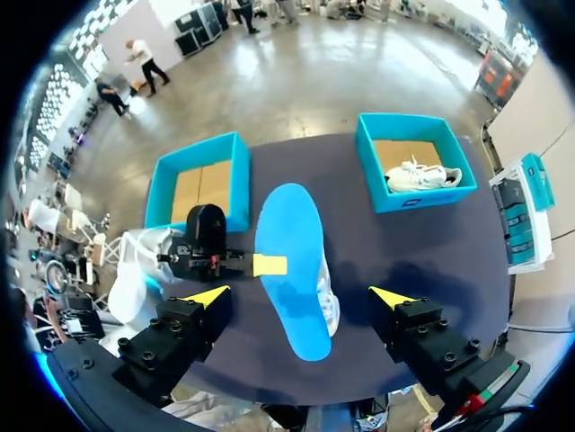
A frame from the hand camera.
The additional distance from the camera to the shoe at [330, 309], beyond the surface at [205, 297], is 352 mm.
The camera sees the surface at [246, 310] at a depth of 535 mm.
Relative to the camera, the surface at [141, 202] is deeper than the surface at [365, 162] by 1128 mm.
